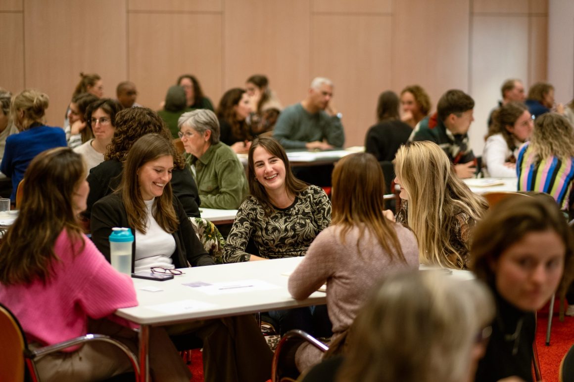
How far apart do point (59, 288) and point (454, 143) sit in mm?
4228

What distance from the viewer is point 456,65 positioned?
11133mm

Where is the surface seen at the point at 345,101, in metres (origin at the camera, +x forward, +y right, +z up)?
(10.78, 0.86, 1.34)

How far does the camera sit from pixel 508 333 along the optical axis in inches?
71.1

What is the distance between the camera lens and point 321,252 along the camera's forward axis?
2.52 m

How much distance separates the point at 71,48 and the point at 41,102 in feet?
13.8

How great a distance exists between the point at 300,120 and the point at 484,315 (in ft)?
22.6

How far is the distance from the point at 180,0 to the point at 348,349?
8.45 meters

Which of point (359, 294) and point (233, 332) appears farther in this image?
point (233, 332)

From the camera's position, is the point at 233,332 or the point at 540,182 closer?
the point at 233,332

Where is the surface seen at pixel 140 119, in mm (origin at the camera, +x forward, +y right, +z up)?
(4082, -824, 403)

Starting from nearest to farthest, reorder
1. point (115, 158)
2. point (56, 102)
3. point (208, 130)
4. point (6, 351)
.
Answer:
point (6, 351) → point (115, 158) → point (208, 130) → point (56, 102)

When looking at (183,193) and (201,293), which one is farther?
(183,193)

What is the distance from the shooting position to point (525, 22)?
37.1 ft

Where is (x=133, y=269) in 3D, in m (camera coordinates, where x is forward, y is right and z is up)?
(3.23, -0.68, -0.35)

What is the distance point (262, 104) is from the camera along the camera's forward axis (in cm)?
952

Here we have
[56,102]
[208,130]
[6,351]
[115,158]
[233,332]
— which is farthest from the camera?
[56,102]

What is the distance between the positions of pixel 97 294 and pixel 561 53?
32.4ft

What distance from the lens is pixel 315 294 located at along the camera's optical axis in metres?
2.78

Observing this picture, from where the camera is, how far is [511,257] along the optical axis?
1.72 metres

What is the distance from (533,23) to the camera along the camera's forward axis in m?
11.3

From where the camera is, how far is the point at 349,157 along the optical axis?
8.49 ft

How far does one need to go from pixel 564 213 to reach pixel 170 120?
4208 millimetres
